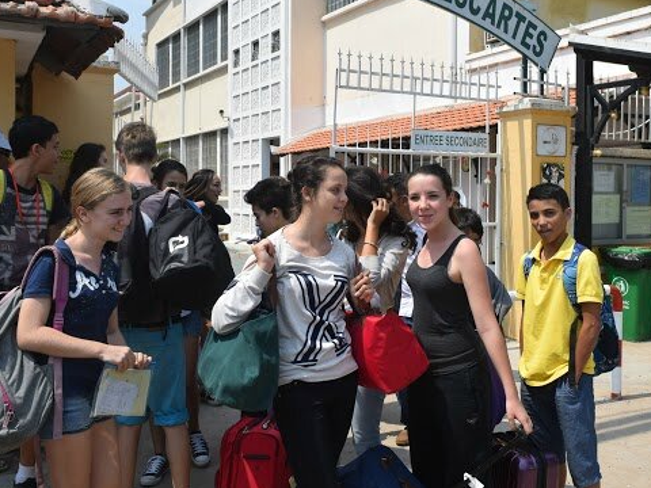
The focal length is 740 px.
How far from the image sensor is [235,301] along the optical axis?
9.47 feet

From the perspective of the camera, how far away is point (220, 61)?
844 inches

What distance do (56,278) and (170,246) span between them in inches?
34.3

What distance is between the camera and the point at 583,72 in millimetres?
7930

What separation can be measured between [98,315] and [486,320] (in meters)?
1.51

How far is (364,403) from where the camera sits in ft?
13.4

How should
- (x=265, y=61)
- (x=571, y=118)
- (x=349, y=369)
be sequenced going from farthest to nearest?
(x=265, y=61)
(x=571, y=118)
(x=349, y=369)

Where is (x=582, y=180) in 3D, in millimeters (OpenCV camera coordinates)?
(2880, -706, 8135)

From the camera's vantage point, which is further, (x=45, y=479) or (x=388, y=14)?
(x=388, y=14)

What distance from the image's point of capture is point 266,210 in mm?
4439

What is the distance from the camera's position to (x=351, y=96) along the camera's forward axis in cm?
1652

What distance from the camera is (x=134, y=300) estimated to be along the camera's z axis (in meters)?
3.58

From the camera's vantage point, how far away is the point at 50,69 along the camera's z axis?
745cm

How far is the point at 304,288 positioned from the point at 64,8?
3.30m

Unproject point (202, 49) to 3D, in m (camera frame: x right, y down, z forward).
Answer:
(-3.80, -6.04, 22.79)

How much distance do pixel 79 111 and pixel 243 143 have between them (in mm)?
11524

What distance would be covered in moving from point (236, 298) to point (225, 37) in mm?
19440

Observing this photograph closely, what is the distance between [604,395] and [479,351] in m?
3.74

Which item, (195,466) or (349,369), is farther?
(195,466)

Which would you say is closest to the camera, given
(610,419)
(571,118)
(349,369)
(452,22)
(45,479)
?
(349,369)

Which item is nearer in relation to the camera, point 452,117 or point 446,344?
point 446,344

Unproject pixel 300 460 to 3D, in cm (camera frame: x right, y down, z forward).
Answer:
(-10, 83, 290)

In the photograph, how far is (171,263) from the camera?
11.5ft
